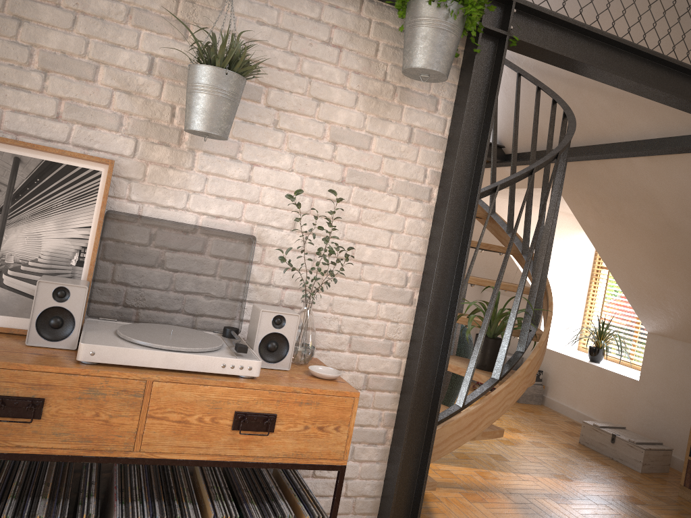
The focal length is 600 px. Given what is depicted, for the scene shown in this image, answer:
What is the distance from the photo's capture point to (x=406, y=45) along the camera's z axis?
2.16m

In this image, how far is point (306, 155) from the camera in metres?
2.23

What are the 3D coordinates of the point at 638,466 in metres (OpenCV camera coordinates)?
(2.38, 1.89, 4.86)

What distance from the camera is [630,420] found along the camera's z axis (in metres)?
5.64

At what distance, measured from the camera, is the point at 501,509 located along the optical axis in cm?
359

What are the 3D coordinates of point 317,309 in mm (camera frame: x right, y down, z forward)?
(-107, 289, 2282)

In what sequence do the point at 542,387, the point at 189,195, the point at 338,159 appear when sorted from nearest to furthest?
the point at 189,195 < the point at 338,159 < the point at 542,387

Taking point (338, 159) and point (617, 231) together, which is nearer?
point (338, 159)

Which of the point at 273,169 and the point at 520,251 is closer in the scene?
the point at 273,169

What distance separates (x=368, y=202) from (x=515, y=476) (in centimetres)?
284

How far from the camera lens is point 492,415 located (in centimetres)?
279

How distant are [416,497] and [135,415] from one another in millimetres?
1302

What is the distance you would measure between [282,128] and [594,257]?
19.7ft

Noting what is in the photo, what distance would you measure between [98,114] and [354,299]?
1.13 meters

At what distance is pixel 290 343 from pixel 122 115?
94 centimetres

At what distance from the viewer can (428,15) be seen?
210 cm

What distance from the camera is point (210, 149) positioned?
82.9 inches

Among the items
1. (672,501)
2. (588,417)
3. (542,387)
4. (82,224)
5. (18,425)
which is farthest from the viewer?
(542,387)

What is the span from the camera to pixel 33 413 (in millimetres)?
1516

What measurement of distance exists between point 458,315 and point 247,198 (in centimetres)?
165

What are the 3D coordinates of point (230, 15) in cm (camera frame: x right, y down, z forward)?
(-40, -77, 210)

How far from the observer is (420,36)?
6.93ft

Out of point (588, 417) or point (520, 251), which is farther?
point (588, 417)
